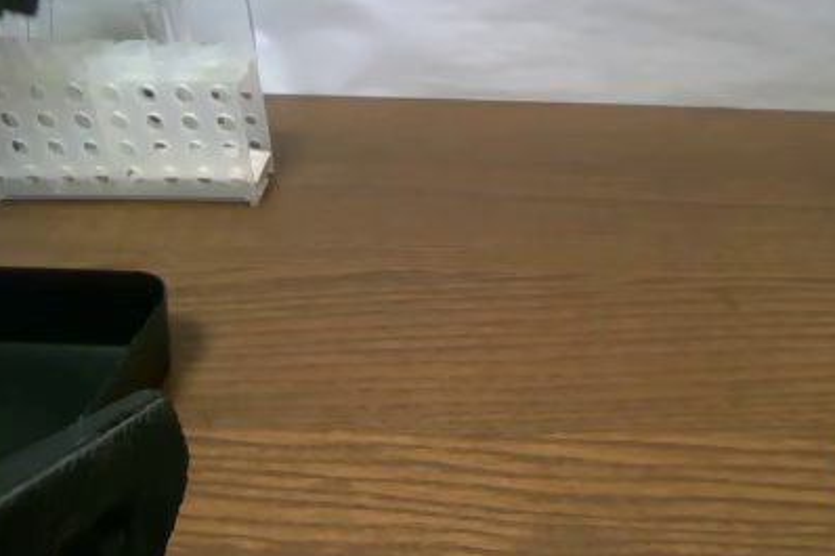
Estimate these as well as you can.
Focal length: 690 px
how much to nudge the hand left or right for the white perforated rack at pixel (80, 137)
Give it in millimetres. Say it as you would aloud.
Left by two hundred eighty-one millimetres
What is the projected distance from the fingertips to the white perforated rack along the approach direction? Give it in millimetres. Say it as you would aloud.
Three hundred thirty millimetres
